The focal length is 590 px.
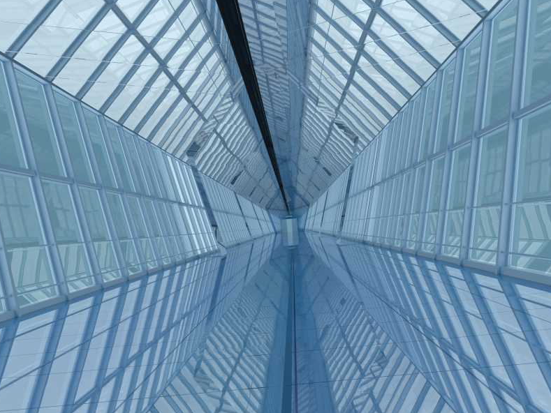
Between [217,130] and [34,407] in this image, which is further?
[217,130]

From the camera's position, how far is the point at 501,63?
31010 mm

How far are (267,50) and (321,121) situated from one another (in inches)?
360

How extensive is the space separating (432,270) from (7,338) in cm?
654

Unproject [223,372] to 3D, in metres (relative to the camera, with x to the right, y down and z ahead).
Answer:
(-0.34, 1.05, 4.46)

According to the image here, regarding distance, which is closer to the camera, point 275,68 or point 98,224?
point 275,68

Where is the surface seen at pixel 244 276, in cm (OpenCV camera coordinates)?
(-63, 134, 1306)

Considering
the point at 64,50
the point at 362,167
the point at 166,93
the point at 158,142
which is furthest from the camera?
the point at 362,167

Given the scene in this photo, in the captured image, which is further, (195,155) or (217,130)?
(195,155)

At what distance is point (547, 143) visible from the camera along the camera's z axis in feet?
96.9

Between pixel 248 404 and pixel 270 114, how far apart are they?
11704mm

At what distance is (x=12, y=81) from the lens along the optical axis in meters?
11.4

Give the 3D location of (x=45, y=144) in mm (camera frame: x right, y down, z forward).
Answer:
(-12208, -3220, 31972)

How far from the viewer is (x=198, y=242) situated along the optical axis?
2576 cm

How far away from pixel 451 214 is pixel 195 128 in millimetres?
11812

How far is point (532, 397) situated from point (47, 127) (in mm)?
32799

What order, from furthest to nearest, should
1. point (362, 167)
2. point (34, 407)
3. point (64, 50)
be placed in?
point (362, 167), point (64, 50), point (34, 407)

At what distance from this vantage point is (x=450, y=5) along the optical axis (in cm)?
959

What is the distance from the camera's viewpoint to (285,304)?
7838 millimetres

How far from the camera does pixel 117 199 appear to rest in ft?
100

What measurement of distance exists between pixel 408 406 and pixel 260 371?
1.30 meters

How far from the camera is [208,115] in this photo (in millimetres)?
15488

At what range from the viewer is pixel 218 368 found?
4.63m
